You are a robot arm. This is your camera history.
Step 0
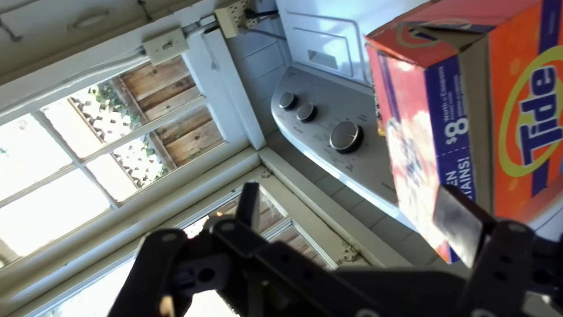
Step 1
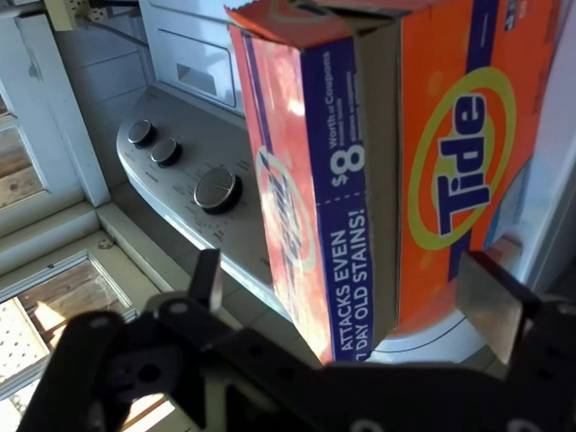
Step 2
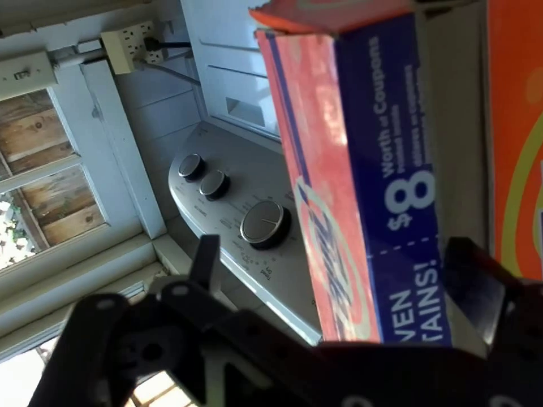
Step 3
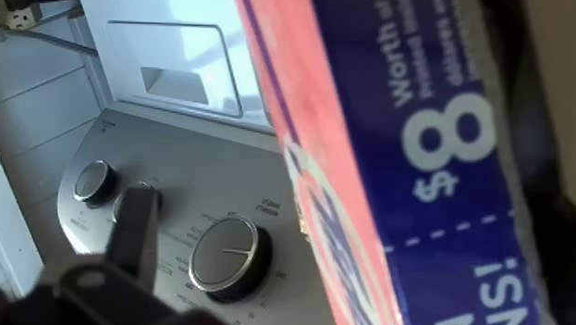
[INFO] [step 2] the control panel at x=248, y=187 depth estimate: 0.622 metres
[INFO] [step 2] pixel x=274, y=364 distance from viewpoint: 0.081 metres
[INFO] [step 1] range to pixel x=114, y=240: 1.006 metres
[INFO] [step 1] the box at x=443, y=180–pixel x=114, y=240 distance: 0.865 metres
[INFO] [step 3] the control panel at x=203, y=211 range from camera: 0.595 metres
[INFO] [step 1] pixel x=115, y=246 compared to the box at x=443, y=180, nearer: the box at x=443, y=180
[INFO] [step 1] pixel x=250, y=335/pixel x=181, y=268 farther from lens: pixel x=181, y=268
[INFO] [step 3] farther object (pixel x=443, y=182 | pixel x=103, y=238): pixel x=103, y=238
